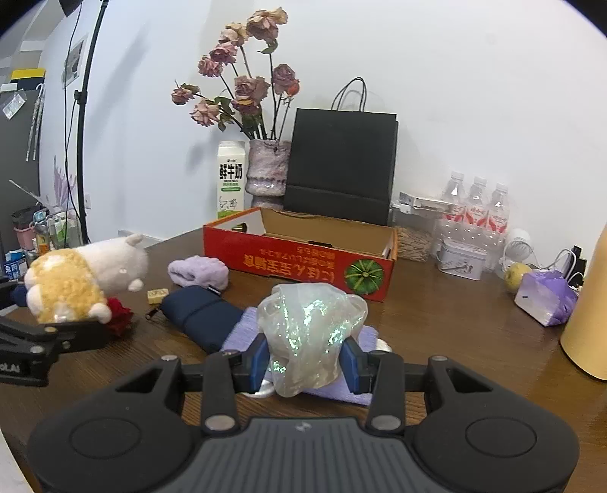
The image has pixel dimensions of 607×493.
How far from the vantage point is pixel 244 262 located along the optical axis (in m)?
0.47

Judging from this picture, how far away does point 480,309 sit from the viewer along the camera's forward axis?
1.383 ft

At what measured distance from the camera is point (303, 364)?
124mm

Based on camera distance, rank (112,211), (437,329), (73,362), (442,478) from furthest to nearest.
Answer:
(112,211) > (437,329) > (73,362) > (442,478)

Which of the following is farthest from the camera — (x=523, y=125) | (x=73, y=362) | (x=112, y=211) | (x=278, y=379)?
(x=112, y=211)

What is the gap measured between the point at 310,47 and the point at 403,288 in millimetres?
700

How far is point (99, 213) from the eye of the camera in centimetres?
122.7

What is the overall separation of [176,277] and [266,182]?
37.8 centimetres

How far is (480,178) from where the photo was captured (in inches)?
22.21

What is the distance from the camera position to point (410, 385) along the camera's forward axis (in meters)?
0.09

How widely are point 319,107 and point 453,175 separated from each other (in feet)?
1.30

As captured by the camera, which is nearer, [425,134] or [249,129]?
[425,134]

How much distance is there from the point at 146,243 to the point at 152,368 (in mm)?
1228

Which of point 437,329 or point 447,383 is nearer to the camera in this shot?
point 447,383

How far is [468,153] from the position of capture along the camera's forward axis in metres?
0.57

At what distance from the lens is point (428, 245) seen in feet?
1.95

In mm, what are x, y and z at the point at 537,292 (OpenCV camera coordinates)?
(431, 37, 389)

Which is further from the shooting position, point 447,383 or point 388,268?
point 388,268

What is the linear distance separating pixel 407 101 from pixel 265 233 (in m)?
0.50

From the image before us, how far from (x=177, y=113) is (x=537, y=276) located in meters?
1.17

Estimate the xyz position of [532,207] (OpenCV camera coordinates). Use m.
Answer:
(0.588, -0.170, 0.540)

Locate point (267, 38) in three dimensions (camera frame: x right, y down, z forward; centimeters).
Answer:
(-7.5, -46.8, 41.3)

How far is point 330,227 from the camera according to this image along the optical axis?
631 millimetres
